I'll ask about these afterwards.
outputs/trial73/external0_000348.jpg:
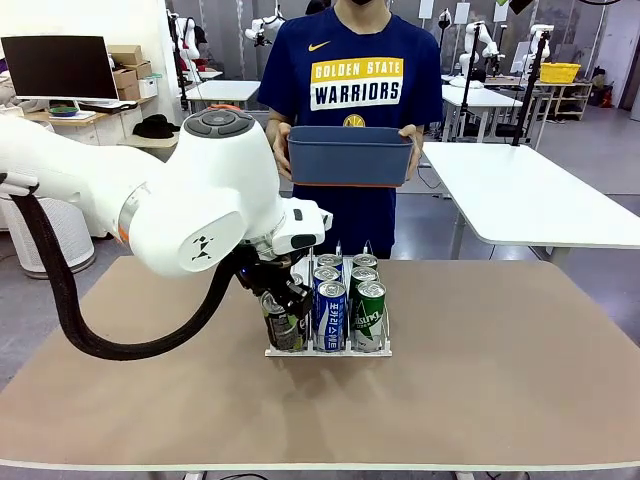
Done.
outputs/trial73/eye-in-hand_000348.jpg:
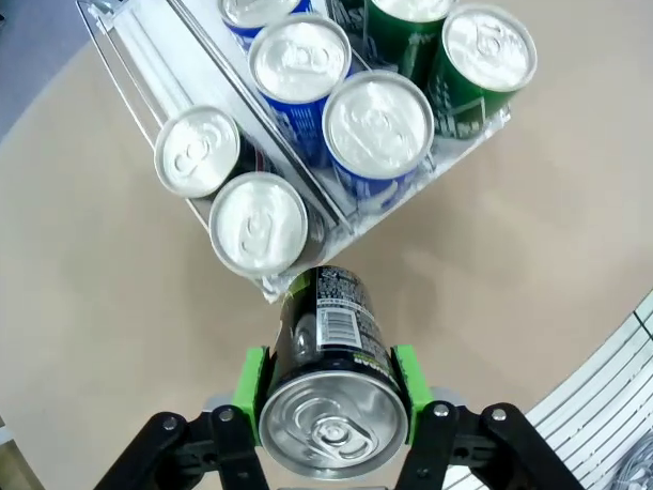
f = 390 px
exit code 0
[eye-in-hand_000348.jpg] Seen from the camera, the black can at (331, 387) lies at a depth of 110 mm.
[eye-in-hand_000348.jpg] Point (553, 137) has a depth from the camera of 299 mm.
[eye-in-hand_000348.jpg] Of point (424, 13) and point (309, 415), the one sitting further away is point (424, 13).
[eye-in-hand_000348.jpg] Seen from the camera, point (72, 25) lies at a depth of 1357 mm.
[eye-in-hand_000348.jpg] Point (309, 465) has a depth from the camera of 115 mm.
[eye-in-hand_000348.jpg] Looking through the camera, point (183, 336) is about 329 mm away.
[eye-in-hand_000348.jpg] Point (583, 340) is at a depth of 292 mm.
